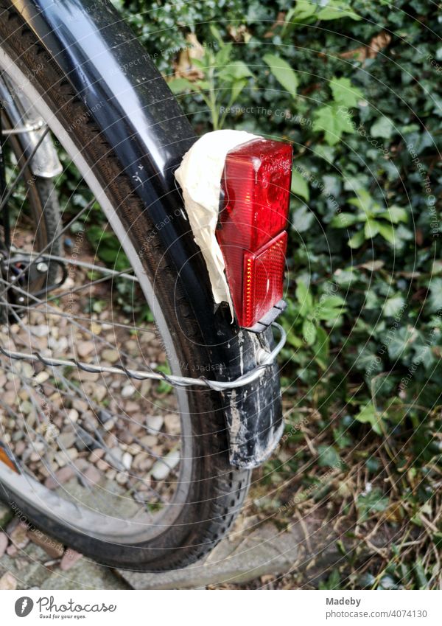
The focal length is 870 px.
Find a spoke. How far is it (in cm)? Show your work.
Location: (81, 265)
Opposite edges: (18, 250), (137, 278)
Size in pixels = √((137 − 18)² + (278 − 250)²) = 122 px
Real size ≈ 9.2 cm
Distance from the camera = focal length × real size / size in pixels = 870 × 9.2 / 122 = 65.6 cm
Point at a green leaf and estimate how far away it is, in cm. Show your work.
Location: (282, 72)
Opposite edges: (268, 54), (295, 94)
Size in pixels = √((295 − 268)² + (94 − 54)²) = 48 px
Real size ≈ 4.1 cm
Distance from the camera = focal length × real size / size in pixels = 870 × 4.1 / 48 = 74.3 cm
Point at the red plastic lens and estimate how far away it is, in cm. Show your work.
Location: (255, 225)
Opposite edges: (248, 327), (260, 139)
Size in pixels = √((260 − 248)² + (327 − 139)²) = 188 px
Real size ≈ 10.3 cm
Distance from the camera = focal length × real size / size in pixels = 870 × 10.3 / 188 = 47.7 cm
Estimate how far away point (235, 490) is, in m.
0.55
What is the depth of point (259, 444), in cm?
53.6
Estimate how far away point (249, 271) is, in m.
0.48
